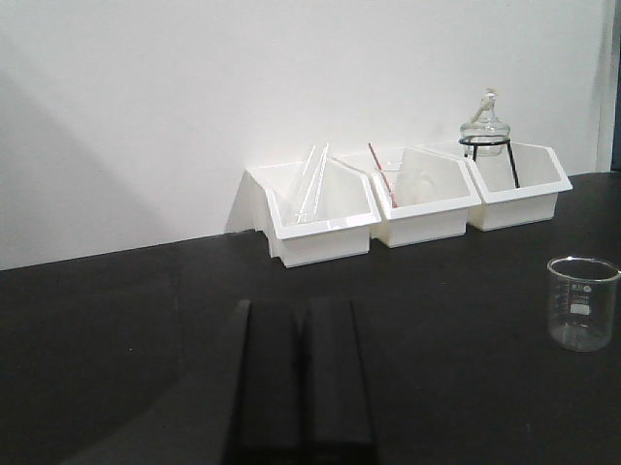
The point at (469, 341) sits 46.7 centimetres from the camera.
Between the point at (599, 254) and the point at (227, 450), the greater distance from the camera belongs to the point at (599, 254).
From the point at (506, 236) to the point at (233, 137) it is 46.6 centimetres.
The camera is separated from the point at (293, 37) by 80.5 centimetres.
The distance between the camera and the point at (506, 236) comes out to 72.1 centimetres.
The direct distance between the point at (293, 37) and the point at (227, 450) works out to 80.9 centimetres.
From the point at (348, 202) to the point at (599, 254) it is 34.3 centimetres.
